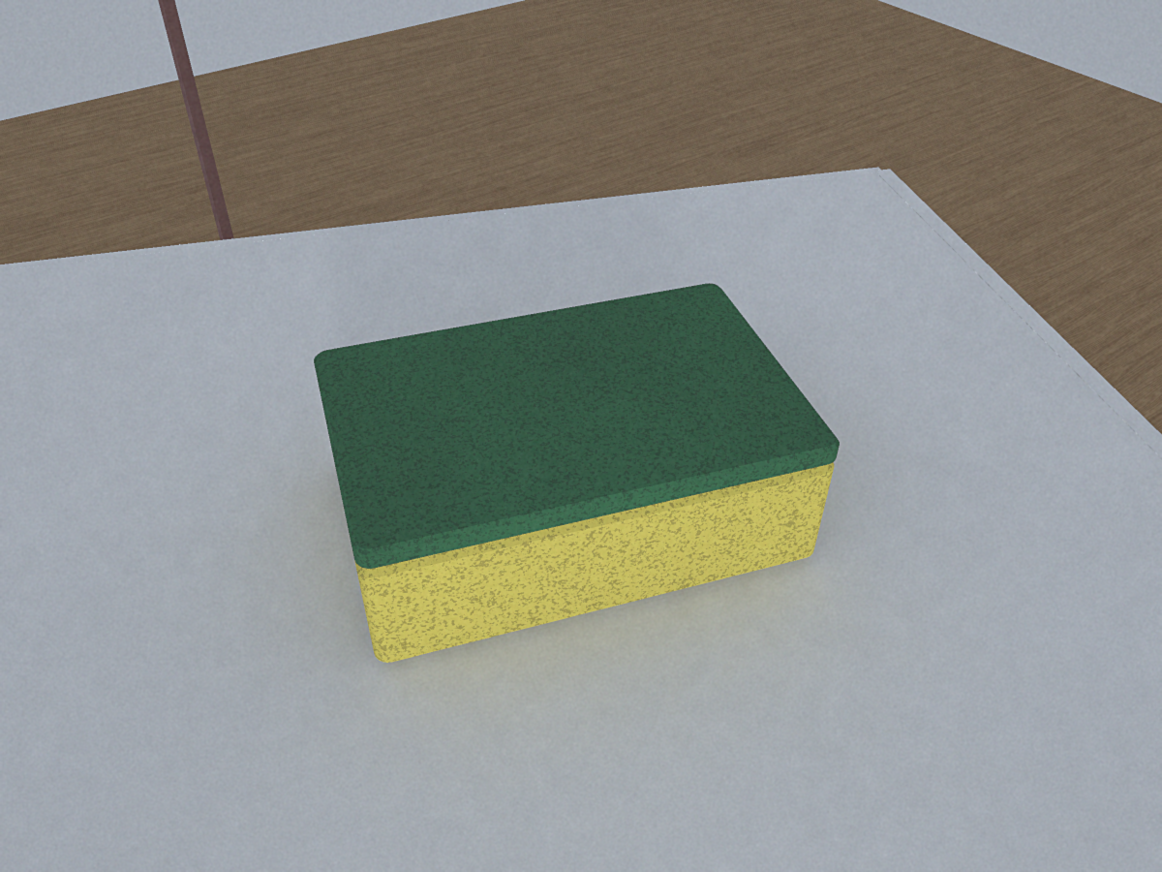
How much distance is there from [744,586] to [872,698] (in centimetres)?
4.1

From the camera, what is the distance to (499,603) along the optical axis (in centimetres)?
23.0

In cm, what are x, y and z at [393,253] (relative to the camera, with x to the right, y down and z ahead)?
(-6.9, -6.7, 37.0)

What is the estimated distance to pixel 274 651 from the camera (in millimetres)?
236

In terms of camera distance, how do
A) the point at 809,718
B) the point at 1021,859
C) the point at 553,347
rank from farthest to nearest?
the point at 553,347 → the point at 809,718 → the point at 1021,859

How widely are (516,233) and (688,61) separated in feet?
15.109

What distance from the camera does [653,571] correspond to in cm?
24.1

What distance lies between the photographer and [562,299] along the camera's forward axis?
0.348m

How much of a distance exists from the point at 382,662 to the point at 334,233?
0.658ft

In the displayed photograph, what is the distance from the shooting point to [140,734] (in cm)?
21.9

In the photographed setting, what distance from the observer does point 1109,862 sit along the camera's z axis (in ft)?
0.656

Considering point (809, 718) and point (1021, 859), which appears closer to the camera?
point (1021, 859)

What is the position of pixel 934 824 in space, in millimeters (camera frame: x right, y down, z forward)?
(72, 79, 206)

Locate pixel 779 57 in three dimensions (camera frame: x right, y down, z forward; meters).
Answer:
(0.929, -1.765, 4.695)

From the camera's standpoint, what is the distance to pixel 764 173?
3819 mm

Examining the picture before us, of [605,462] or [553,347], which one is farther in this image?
[553,347]

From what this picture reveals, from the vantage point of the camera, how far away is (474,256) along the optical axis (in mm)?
369

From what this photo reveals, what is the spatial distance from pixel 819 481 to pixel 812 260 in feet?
0.502

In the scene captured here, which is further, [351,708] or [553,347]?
[553,347]

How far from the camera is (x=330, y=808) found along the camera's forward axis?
0.207 m

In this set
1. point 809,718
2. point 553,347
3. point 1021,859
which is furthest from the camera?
point 553,347

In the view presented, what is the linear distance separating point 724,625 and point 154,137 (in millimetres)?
4322

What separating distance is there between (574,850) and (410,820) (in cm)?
3.4
